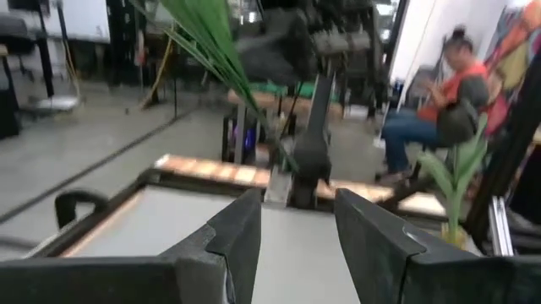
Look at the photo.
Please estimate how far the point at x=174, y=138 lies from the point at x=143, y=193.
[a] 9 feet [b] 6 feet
a
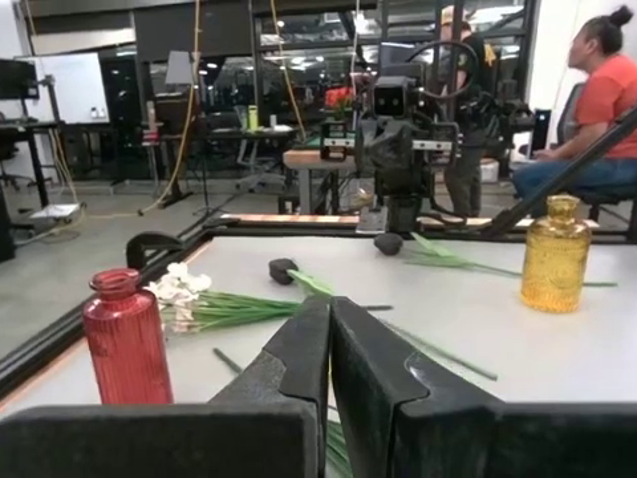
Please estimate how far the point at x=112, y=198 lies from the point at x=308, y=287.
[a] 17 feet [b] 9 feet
a
